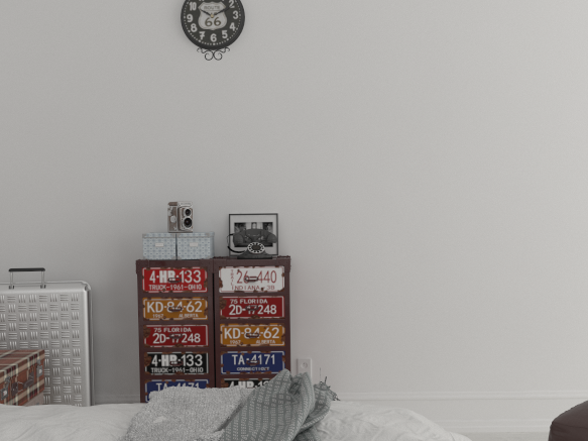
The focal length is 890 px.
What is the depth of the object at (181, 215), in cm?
449.1
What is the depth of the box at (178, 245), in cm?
449.8
